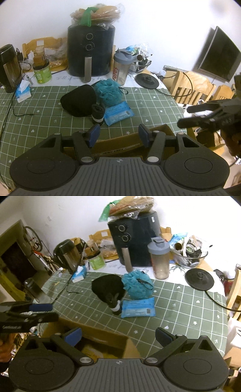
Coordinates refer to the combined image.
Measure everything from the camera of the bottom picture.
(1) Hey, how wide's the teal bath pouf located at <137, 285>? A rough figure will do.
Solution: About 106 mm.
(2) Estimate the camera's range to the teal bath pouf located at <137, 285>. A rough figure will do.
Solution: Estimated at 381 mm.
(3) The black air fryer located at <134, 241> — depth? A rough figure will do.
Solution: It's about 457 mm away.
